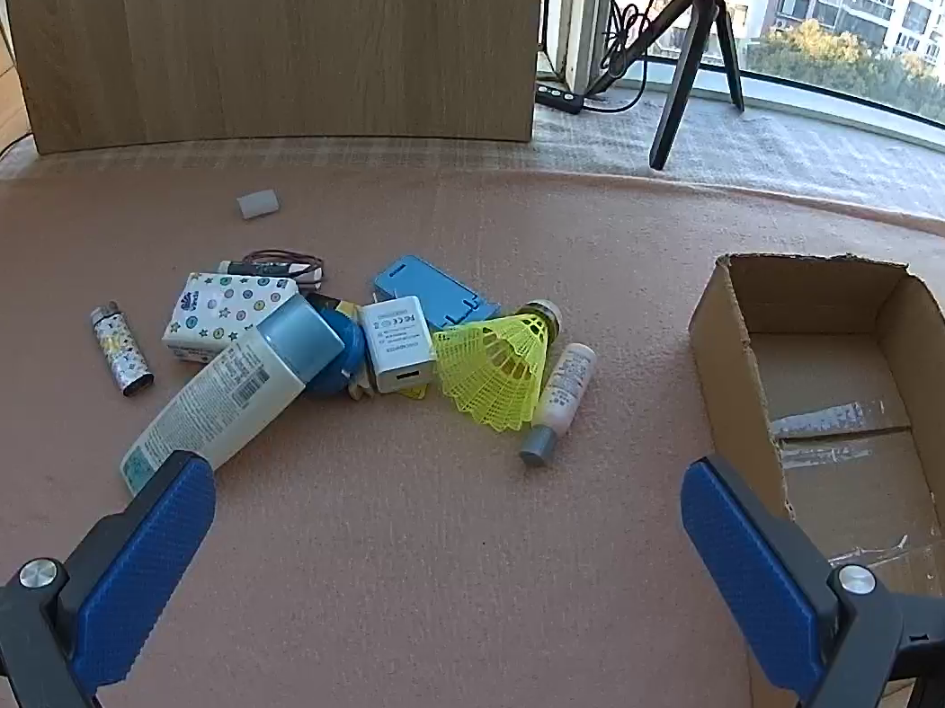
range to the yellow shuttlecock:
27.7 cm
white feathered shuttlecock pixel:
No white feathered shuttlecock visible
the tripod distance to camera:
40.4 cm
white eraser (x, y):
(257, 204)
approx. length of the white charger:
5.2 cm
